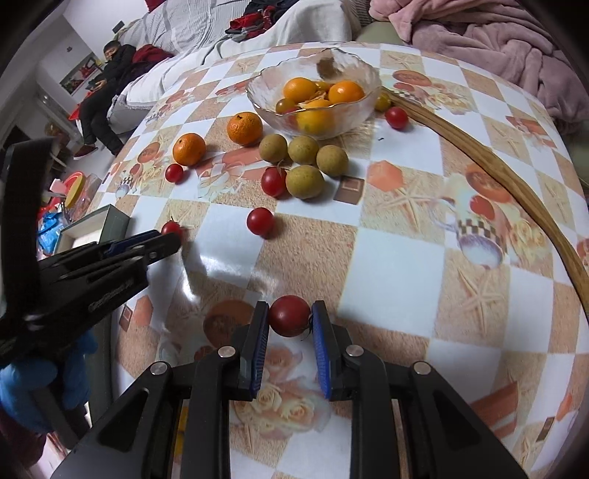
The spot at (x=226, y=267) is at a depth of 17.0 centimetres.
As the crow flies, the darker red cherry tomato at (x=289, y=316) to the spot at (x=332, y=133) is 14.7 centimetres.
The darker red cherry tomato at (x=289, y=316) lies at roughly 10.9 centimetres from the camera.
Along the camera's viewing axis, the spot at (x=438, y=114) is 16.9 centimetres out.
